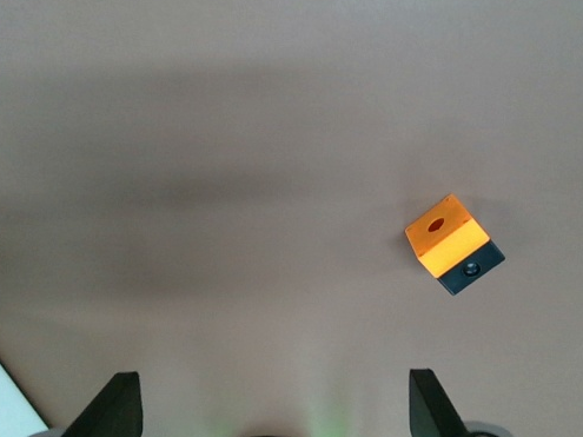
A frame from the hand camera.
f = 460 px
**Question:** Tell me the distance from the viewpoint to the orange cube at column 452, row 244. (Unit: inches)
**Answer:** 19

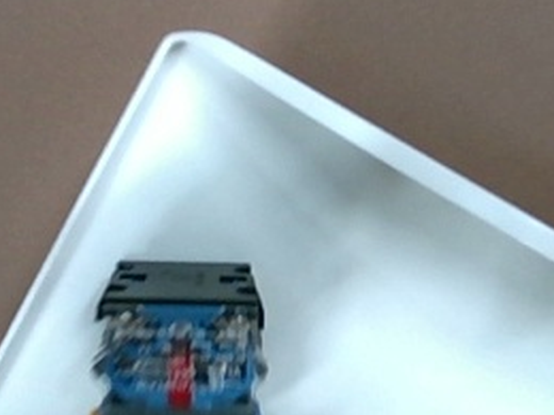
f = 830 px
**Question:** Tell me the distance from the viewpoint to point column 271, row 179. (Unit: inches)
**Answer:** 11

